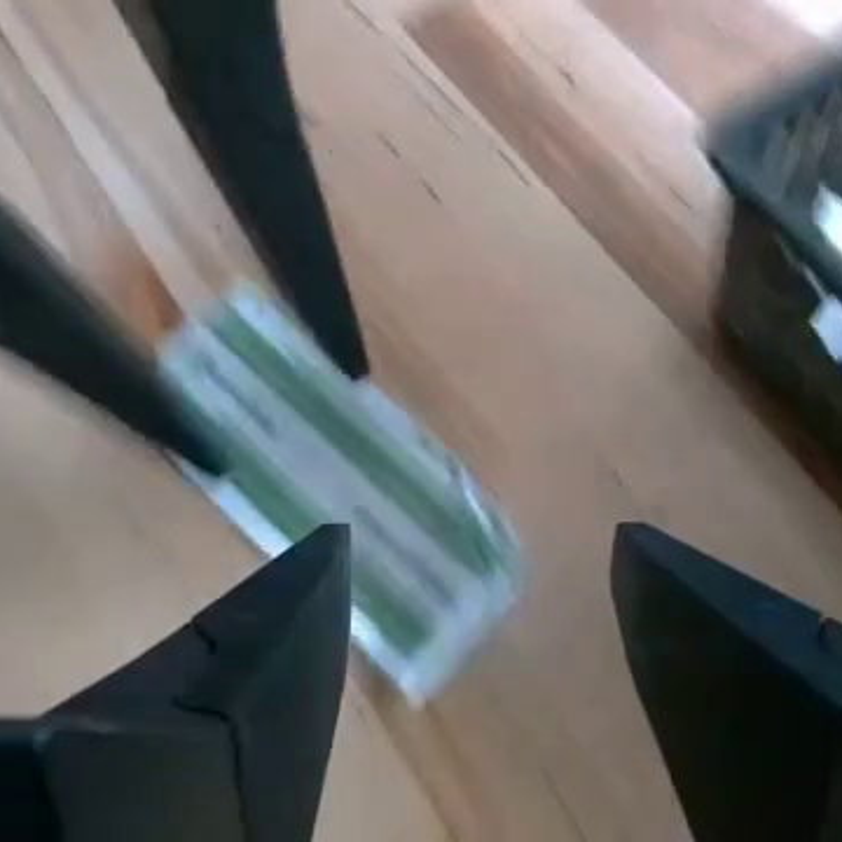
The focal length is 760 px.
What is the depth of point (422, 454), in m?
0.16
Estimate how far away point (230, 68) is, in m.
0.10
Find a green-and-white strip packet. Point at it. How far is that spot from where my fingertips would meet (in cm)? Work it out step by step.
Where the fingertips would meet: at (495, 551), depth ≈ 10.9 cm
Green-and-white strip packet: at (337, 459), depth ≈ 15.6 cm
Forward = object depth - fingertip depth = 15.6 - 10.9 = 4.7 cm
Right of the fingertips ≈ -2.8 cm
Down from the fingertips ≈ -1.1 cm
Distance = √(forward² + right² + down²) = √(4.7² + (-2.8)² + (-1.1)²) = 5.6 cm
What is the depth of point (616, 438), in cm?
15.7
